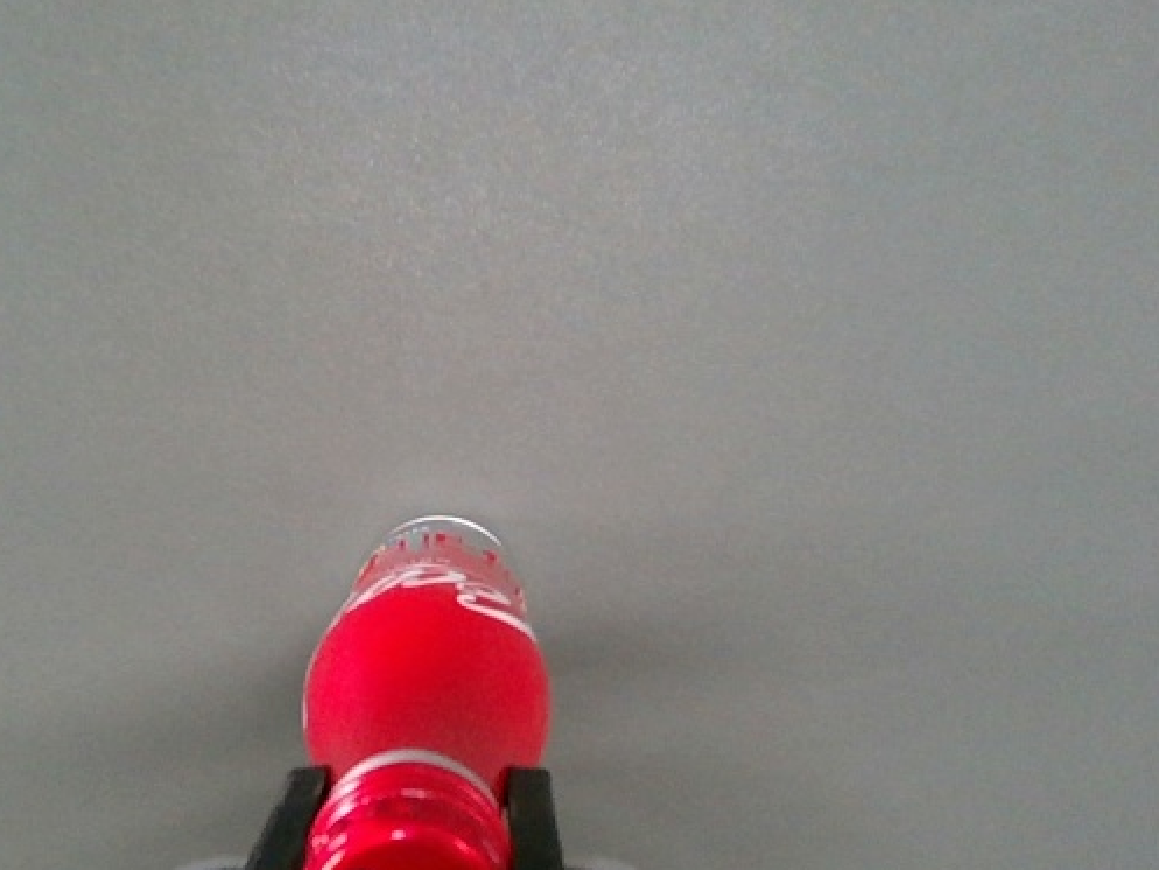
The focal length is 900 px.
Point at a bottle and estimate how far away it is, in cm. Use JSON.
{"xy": [430, 693], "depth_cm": 14.9}
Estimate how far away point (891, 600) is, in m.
0.296
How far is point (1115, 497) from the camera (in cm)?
29.3
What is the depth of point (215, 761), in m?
0.298
